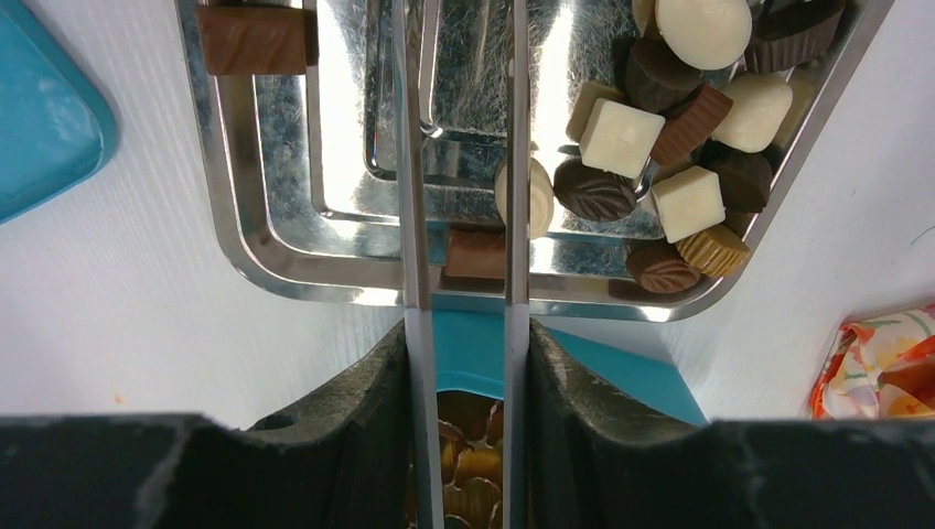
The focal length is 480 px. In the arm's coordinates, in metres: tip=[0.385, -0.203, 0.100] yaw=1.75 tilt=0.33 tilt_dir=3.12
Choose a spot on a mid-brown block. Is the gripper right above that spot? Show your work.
Mid-brown block: at (256, 38)
Spot straight below the gripper: (456, 206)
Offset right in the image: about -0.067 m
Offset up in the image: about 0.076 m
Image right, in the arm's axes = (cos(yaw), sin(yaw)) = (cos(1.75), sin(1.75)) = (-0.178, 0.984)
Image up, in the arm's axes = (-sin(yaw), cos(yaw)) = (-0.984, -0.178)
Move = offset right * image right + offset up * image up = -0.067 * (-0.178, 0.984) + 0.076 * (-0.984, -0.178) = (-0.063, -0.079) m
New position = tip + move = (0.385, -0.203) + (-0.063, -0.079) = (0.322, -0.282) m
Length of the move = sqrt((-0.063)^2 + (-0.079)^2) = 0.101 m
Lined up (within 0.02 m)? 0.101 >= 0.02, so no
